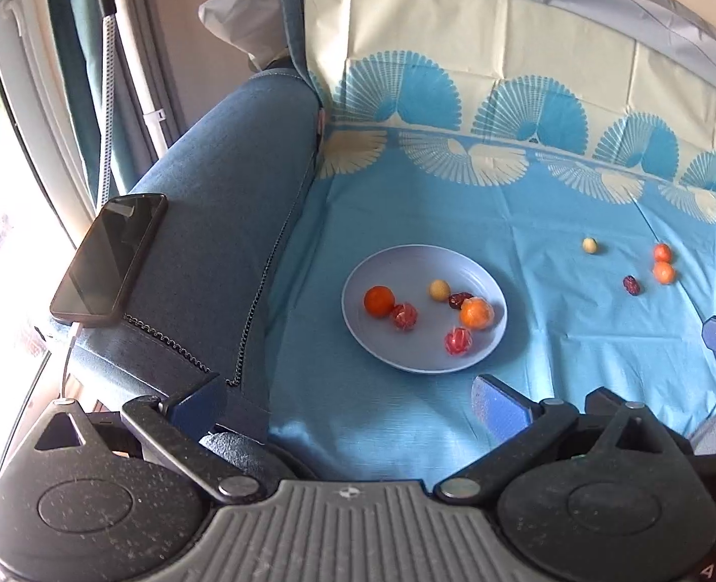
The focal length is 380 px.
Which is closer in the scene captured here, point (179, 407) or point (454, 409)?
point (179, 407)

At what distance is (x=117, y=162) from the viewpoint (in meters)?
0.720

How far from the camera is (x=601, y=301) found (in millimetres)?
450

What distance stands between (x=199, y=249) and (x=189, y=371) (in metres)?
0.120

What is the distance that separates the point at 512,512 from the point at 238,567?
4.4 centimetres

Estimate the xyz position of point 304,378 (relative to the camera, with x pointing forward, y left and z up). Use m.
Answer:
(0.381, 0.055, -0.090)

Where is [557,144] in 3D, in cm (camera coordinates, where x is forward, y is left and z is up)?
(68.5, -42.9, 31.3)

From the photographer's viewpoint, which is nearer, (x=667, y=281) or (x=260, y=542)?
(x=260, y=542)

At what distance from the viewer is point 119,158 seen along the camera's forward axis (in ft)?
2.366

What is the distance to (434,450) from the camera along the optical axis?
0.338 metres

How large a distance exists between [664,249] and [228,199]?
67.8 cm

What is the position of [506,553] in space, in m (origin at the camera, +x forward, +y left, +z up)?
(0.043, -0.022, -0.040)

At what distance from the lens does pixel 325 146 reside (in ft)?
2.312

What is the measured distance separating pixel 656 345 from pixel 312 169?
24.77 inches

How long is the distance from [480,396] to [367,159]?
63.2 centimetres

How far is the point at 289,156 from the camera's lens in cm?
54.5

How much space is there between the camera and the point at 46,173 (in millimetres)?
732

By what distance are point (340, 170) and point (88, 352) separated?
0.540m

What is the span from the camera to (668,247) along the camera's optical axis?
0.492 metres

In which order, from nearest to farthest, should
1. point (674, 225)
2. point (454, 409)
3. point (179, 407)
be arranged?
point (179, 407)
point (454, 409)
point (674, 225)

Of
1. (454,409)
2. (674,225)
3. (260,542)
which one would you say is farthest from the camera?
(674,225)

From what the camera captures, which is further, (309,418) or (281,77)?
(281,77)

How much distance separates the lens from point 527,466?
0.068 meters
